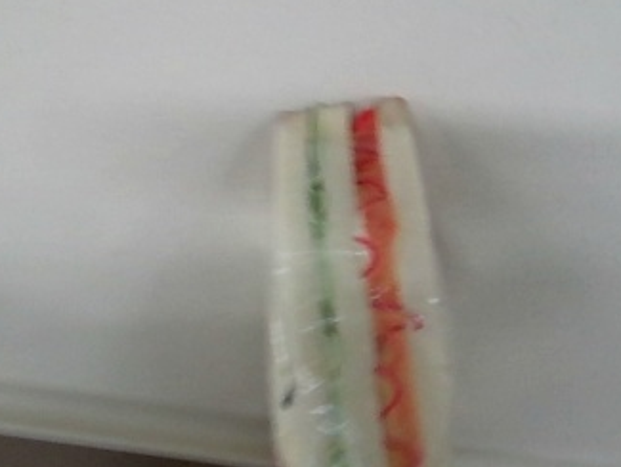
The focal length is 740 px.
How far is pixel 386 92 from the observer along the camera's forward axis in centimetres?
27.9

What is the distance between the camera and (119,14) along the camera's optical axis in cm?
26.4

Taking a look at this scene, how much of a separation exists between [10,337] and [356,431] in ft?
0.56

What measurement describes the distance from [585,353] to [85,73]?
23.5cm

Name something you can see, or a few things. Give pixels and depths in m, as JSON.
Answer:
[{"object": "sandwich", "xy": [356, 330], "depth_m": 0.220}, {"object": "cream tray", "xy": [50, 81], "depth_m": 0.271}]

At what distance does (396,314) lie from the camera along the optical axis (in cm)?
22.2

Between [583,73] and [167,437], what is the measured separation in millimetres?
228

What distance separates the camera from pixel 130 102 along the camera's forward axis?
275 millimetres

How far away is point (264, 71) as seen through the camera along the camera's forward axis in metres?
0.27

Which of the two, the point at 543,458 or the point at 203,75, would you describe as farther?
the point at 543,458

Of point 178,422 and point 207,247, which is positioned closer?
point 207,247

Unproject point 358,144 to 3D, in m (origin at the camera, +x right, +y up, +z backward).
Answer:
(0.016, 0.031, -0.263)

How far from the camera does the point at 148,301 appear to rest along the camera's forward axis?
0.997 ft

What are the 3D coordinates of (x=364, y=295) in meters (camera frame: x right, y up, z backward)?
(0.016, -0.019, -0.225)

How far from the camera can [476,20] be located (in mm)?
271

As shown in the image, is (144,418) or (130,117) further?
(144,418)

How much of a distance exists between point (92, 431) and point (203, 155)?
13.6cm

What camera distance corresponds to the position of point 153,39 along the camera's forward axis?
0.27 meters
